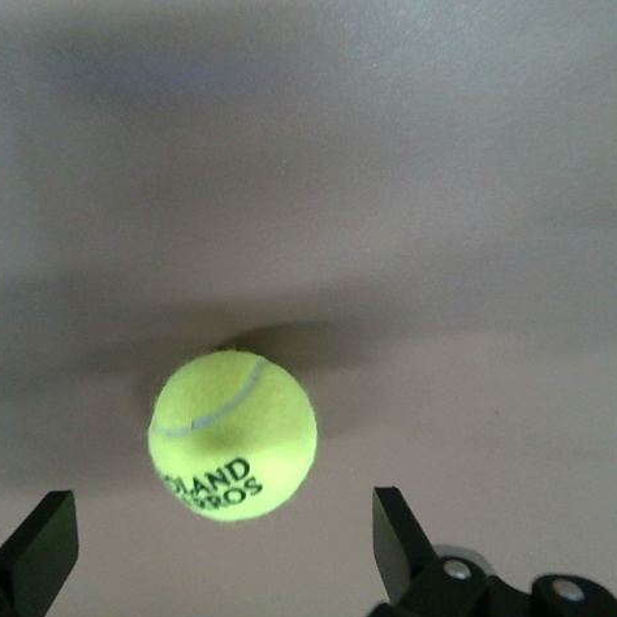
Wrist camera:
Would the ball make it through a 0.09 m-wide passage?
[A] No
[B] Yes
B
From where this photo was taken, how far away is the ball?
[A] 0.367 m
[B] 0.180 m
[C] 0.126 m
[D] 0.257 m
B
